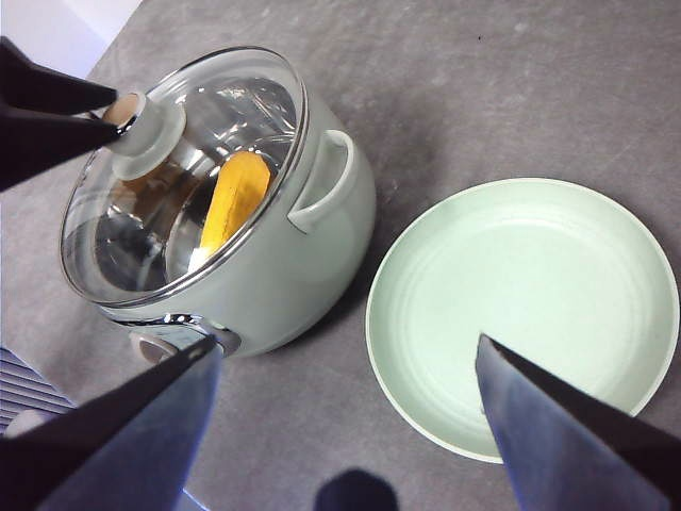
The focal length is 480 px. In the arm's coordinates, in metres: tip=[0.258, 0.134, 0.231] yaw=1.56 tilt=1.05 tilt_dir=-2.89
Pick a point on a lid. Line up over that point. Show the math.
Lid: at (140, 202)
Where the gripper would land: (492, 486)
Gap right in the image ≈ -0.269 m
Gap up in the image ≈ 0.244 m
Image right, in the arm's axes = (cos(yaw), sin(yaw)) = (cos(1.56), sin(1.56)) = (0.011, 1.000)
Image up, in the arm's axes = (-sin(yaw), cos(yaw)) = (-1.000, 0.011)
Move = gap right × image right + gap up × image up = -0.269 × (0.011, 1.000) + 0.244 × (-1.000, 0.011) = (-0.247, -0.266) m
New position = tip + move = (0.258, 0.134) + (-0.247, -0.266) = (0.011, -0.132) m
Distance to move = √((-0.247)² + (-0.266)²) = 0.363 m
Lined up before the move (within 0.02 m)? 0.363 ≥ 0.02, so no
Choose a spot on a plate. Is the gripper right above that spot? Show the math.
Plate: at (540, 265)
Where the gripper would land: (492, 486)
Gap right in the image ≈ 0.060 m
Gap up in the image ≈ 0.138 m
Image right, in the arm's axes = (cos(yaw), sin(yaw)) = (cos(1.56), sin(1.56)) = (0.011, 1.000)
Image up, in the arm's axes = (-sin(yaw), cos(yaw)) = (-1.000, 0.011)
Move = gap right × image right + gap up × image up = 0.060 × (0.011, 1.000) + 0.138 × (-1.000, 0.011) = (-0.137, 0.062) m
New position = tip + move = (0.258, 0.134) + (-0.137, 0.062) = (0.121, 0.196) m
Distance to move = √((-0.137)² + 0.062²) = 0.150 m
Lined up (within 0.02 m)? 0.150 ≥ 0.02, so no
